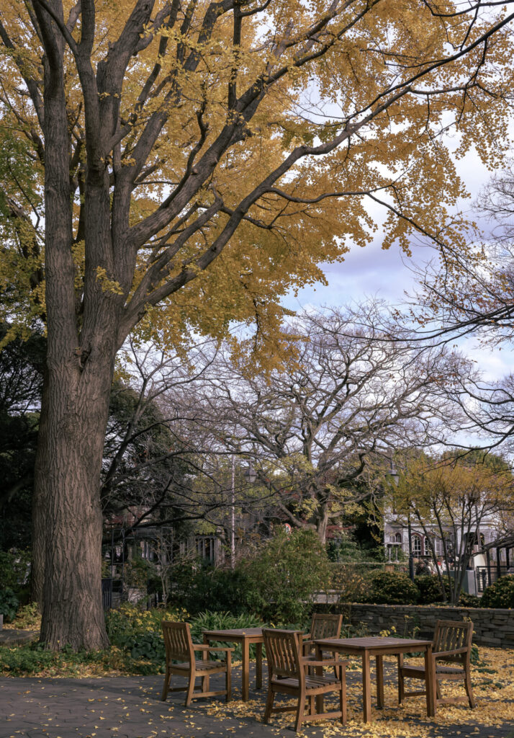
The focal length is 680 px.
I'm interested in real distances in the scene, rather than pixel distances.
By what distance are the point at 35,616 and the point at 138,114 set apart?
364 inches

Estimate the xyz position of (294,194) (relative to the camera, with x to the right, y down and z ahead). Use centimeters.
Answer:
(67, -308, 1195)

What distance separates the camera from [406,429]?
2055cm

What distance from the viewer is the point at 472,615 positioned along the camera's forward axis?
13.1 m

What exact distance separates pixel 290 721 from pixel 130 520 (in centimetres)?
1706

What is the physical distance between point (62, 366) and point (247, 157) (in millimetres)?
6432

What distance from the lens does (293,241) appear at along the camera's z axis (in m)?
12.4

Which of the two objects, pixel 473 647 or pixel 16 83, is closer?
pixel 473 647

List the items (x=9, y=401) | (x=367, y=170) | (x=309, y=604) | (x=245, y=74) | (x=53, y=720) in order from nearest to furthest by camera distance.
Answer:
1. (x=53, y=720)
2. (x=245, y=74)
3. (x=367, y=170)
4. (x=309, y=604)
5. (x=9, y=401)

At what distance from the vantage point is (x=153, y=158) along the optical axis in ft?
45.8

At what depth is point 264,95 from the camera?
11.1 m

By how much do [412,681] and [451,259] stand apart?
5.76 meters

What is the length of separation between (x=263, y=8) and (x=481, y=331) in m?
5.55

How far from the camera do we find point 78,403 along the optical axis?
9.80m

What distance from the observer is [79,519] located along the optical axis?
9547mm

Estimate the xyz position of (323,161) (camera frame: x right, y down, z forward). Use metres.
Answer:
(1.18, -3.65, 11.94)

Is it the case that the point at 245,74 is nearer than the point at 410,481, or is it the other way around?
the point at 245,74

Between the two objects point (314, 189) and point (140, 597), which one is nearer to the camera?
point (314, 189)

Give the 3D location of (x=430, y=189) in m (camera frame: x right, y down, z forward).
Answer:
(2.80, -2.89, 10.93)

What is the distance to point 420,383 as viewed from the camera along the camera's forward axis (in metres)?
20.2

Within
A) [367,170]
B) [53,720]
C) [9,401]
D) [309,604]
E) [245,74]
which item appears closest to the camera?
[53,720]

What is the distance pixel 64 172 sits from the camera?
10.9 m

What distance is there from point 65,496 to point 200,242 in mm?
6863
